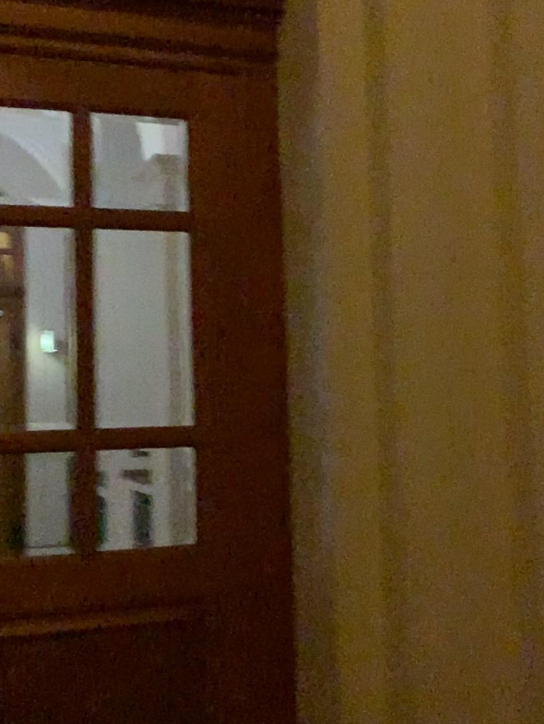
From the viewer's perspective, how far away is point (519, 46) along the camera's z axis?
3052 millimetres

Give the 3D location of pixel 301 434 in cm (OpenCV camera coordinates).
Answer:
(9, 23, 332)

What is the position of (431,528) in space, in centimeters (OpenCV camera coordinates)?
(46, 48, 306)

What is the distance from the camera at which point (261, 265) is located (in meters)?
3.42

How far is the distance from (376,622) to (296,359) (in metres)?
0.83

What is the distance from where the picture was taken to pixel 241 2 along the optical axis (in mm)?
3400

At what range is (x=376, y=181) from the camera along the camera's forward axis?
3.15 metres

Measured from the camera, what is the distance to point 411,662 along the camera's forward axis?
120 inches

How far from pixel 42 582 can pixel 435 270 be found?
1.50 metres

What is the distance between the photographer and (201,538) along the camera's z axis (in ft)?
11.1

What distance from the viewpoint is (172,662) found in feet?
10.9

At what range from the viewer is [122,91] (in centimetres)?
336

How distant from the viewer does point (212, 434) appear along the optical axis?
3.39m

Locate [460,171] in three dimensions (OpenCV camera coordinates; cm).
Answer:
(56, -57, 310)

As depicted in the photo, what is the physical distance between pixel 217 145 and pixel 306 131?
0.33 meters
